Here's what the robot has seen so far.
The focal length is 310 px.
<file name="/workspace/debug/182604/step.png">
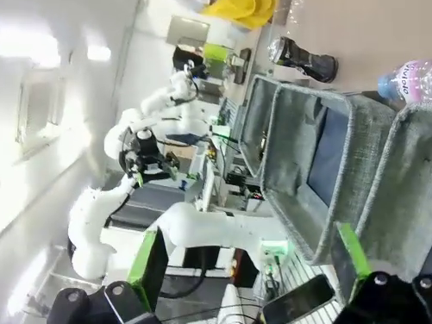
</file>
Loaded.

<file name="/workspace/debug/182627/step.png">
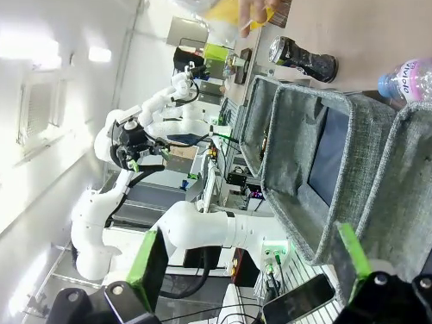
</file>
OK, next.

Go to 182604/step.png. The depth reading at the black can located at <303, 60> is 0.6 m.
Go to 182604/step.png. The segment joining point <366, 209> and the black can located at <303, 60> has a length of 0.4 m.
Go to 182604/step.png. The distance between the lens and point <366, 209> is 0.3 m.
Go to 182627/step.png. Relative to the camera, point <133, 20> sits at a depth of 5.5 m.
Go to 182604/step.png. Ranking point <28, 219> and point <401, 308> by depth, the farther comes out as point <28, 219>.
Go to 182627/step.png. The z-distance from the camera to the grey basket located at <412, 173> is 0.3 m.
